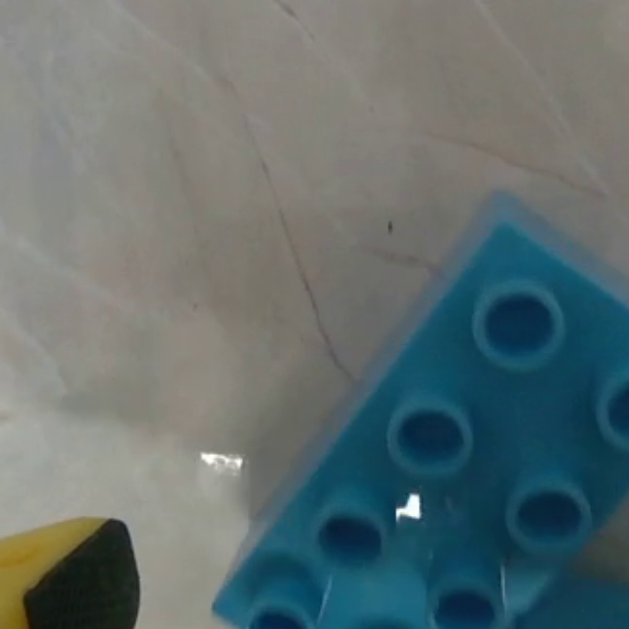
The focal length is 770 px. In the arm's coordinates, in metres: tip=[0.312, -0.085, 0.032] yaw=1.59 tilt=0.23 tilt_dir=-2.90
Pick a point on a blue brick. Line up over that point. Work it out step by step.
Blue brick: pixel (476, 472)
Spot straight below the gripper: (422, 558)
Gap right in the image ≈ 0.006 m
Gap up in the image ≈ 0.013 m
Image right, in the arm's axes = (cos(yaw), sin(yaw)) = (cos(1.59), sin(1.59)) = (-0.019, 1.000)
Image up, in the arm's axes = (-sin(yaw), cos(yaw)) = (-1.000, -0.019)
Move = gap right · image right + gap up · image up = 0.006 · (-0.019, 1.000) + 0.013 · (-1.000, -0.019) = (-0.013, 0.006) m
Target = tip + move = (0.312, -0.085) + (-0.013, 0.006) = (0.299, -0.079) m
Distance to move = √((-0.013)² + 0.006²) = 0.014 m
Lined up before moving (within 0.02 m)? 0.014 < 0.02, so yes
